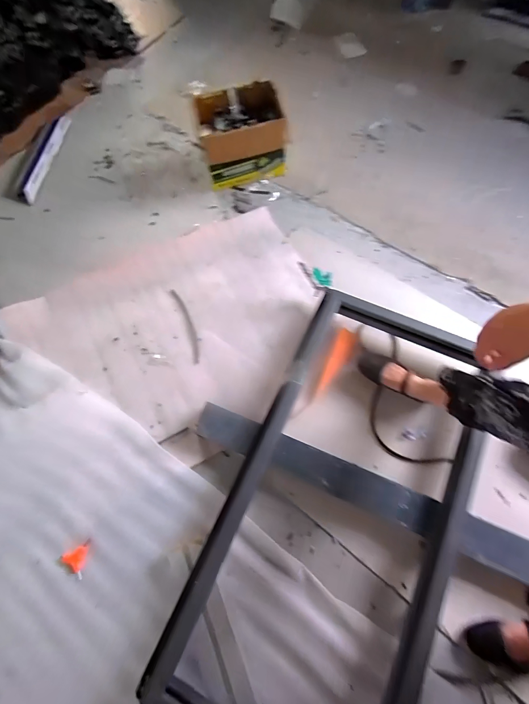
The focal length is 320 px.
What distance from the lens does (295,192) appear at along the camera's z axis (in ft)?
4.566

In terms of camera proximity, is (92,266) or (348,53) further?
(348,53)

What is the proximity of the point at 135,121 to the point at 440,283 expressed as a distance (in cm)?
161.6

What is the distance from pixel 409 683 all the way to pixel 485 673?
0.610ft

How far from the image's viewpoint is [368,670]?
2.557ft

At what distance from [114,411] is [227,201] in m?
0.949

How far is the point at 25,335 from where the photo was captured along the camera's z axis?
1120mm

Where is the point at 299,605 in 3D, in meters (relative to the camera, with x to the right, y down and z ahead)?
(0.094, 0.670, 0.842)

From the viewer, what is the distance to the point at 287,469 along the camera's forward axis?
0.868m

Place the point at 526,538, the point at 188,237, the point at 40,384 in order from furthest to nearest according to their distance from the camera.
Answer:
the point at 188,237 > the point at 40,384 > the point at 526,538

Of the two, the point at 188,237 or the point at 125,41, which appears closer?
the point at 188,237

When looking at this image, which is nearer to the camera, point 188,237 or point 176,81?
point 188,237

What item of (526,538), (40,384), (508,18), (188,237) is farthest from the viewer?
(508,18)

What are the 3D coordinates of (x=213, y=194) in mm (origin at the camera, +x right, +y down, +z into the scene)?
(-223, -686, 1385)

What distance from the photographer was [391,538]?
0.871 metres

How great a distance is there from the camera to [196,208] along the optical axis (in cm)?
135.6

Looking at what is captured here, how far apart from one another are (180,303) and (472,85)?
1.761m

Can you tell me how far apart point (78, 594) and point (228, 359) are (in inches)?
30.26

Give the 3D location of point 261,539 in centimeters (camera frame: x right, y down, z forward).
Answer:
(-0.7, 52.5, 89.0)

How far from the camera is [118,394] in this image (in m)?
1.054

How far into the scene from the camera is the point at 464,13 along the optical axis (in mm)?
1717

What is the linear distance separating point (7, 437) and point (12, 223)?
972 millimetres

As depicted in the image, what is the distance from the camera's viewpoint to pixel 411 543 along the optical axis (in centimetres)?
86.2
